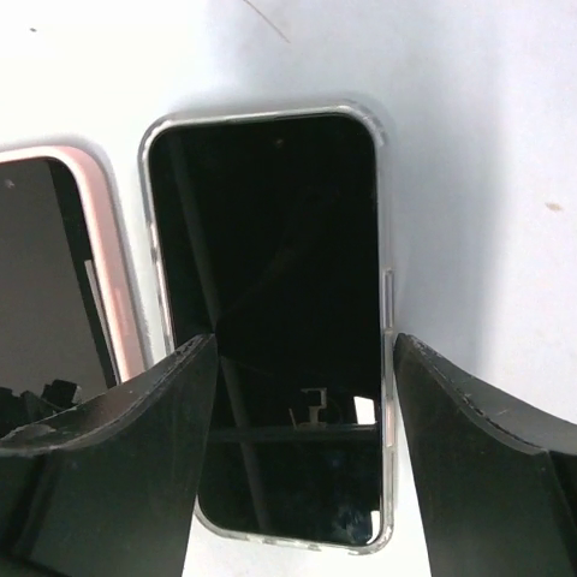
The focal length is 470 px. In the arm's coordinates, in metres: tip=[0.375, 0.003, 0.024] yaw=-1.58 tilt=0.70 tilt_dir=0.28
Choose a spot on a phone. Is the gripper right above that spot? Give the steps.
Phone: pixel (27, 309)
Where the gripper would land: (308, 340)
Error right in the image ≈ -0.107 m
Error up in the image ≈ 0.006 m
Image right, in the arm's axes = (cos(yaw), sin(yaw)) = (cos(-1.58), sin(-1.58)) = (-0.009, -1.000)
Image up, in the arm's axes = (-sin(yaw), cos(yaw)) = (1.000, -0.009)
Move = error right * image right + error up * image up = -0.107 * (-0.009, -1.000) + 0.006 * (1.000, -0.009) = (0.007, 0.107) m
New position = tip + move = (0.375, 0.003) + (0.007, 0.107) = (0.382, 0.110) m
Length of the move = sqrt(0.007^2 + 0.107^2) = 0.107 m
Lined up (within 0.02 m)? 0.107 >= 0.02, so no
